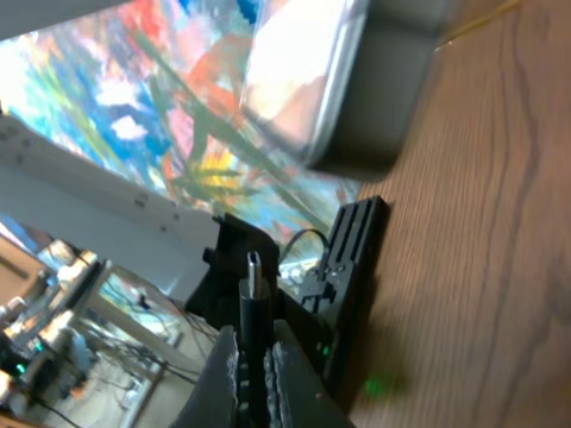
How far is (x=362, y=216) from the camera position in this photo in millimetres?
474

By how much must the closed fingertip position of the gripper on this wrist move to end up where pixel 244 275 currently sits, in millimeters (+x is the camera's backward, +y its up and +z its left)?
(-201, -13, 21)

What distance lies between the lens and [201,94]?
39.32 inches

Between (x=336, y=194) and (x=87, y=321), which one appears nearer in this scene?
(x=336, y=194)

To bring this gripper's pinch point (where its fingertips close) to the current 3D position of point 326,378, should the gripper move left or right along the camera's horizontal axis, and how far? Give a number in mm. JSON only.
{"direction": "right", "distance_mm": 46}

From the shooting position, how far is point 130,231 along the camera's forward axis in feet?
0.87

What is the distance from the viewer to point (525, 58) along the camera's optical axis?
1.657 ft

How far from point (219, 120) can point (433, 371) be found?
87.9cm

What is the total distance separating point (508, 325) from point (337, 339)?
0.454 feet

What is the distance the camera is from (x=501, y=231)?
0.36 meters

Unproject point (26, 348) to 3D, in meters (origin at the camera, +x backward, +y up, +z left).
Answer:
(-1.229, -0.463, 0.885)

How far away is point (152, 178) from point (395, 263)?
1.16 m

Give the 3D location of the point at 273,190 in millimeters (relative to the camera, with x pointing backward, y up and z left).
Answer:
(-1189, 71, 41)

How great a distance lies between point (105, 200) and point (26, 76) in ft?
4.24

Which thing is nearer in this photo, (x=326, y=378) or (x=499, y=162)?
(x=326, y=378)

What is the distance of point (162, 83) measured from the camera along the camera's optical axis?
1023 millimetres

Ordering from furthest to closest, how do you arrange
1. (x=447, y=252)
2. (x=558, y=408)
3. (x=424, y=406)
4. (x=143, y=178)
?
(x=143, y=178) → (x=447, y=252) → (x=424, y=406) → (x=558, y=408)

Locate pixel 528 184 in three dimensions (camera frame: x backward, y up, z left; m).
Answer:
(-0.370, 0.026, -0.217)

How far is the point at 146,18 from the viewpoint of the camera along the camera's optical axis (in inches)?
34.72

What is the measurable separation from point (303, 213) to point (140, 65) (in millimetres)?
634

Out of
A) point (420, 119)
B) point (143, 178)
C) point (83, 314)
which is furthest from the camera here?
point (143, 178)

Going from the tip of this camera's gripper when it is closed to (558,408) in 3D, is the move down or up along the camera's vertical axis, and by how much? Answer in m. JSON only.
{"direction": "down", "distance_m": 0.081}

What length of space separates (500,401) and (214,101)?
0.91 meters

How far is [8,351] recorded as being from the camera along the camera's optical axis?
3.677ft

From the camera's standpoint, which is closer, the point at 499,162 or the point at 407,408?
the point at 407,408

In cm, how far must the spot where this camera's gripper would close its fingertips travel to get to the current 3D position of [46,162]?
22.6

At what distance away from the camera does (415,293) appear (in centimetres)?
37.5
